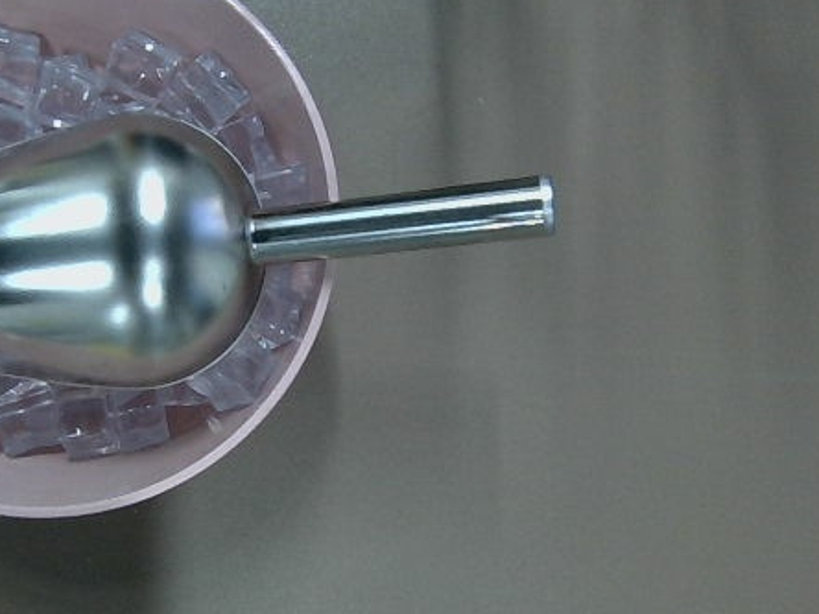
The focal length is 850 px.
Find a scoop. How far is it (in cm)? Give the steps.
Position in the image: (91, 253)
Opposite edges: (165, 118), (221, 353)
Size in pixels = sqrt((221 - 165)^2 + (353 - 118)^2) = 242 px
Physical size: about 7.9 cm
Distance from the camera = focal length * physical size / size in pixels = 850 * 7.9 / 242 = 27.7 cm
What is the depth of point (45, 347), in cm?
28.9
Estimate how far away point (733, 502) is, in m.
0.378
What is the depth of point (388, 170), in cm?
38.4
